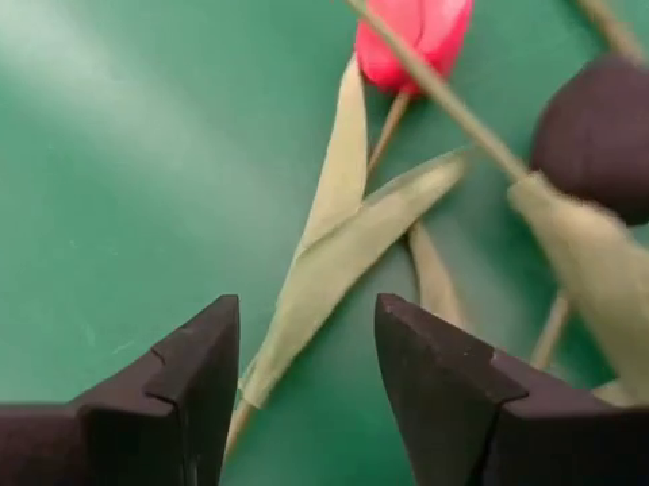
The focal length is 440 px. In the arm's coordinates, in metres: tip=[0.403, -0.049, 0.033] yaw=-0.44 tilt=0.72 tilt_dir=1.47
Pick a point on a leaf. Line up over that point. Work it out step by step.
Leaf: pixel (333, 262)
Going straight down, the gripper lands at: (325, 328)
Error right in the image ≈ 0.004 m
Error up in the image ≈ 0.018 m
Image right, in the arm's axes = (cos(yaw), sin(yaw)) = (cos(-0.44), sin(-0.44)) = (0.905, -0.426)
Image up, in the arm's axes = (-sin(yaw), cos(yaw)) = (0.426, 0.905)
Move = error right × image right + error up × image up = 0.004 × (0.905, -0.426) + 0.018 × (0.426, 0.905) = (0.011, 0.015) m
Target = tip + move = (0.403, -0.049) + (0.011, 0.015) = (0.414, -0.034) m
Distance to move = √(0.011² + 0.015²) = 0.019 m
Lined up to begin with (within 0.02 m)? 0.019 < 0.02, so yes
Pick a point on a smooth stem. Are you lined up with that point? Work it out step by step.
Smooth stem: pixel (418, 68)
Going straight down, the gripper lands at: (325, 328)
Error right in the image ≈ 0.033 m
Error up in the image ≈ 0.072 m
Image right, in the arm's axes = (cos(yaw), sin(yaw)) = (cos(-0.44), sin(-0.44)) = (0.905, -0.426)
Image up, in the arm's axes = (-sin(yaw), cos(yaw)) = (0.426, 0.905)
Move = error right × image right + error up × image up = 0.033 × (0.905, -0.426) + 0.072 × (0.426, 0.905) = (0.061, 0.051) m
Target = tip + move = (0.403, -0.049) + (0.061, 0.051) = (0.464, 0.002) m
Distance to move = √(0.061² + 0.051²) = 0.080 m
Lined up (within 0.02 m)? 0.080 ≥ 0.02, so no
